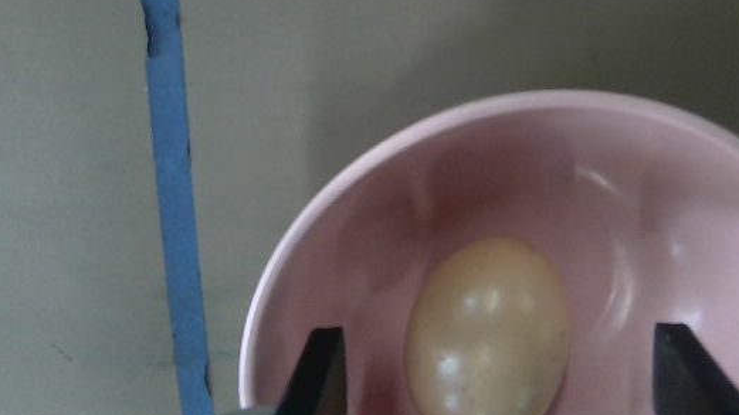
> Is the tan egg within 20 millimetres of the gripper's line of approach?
Yes.
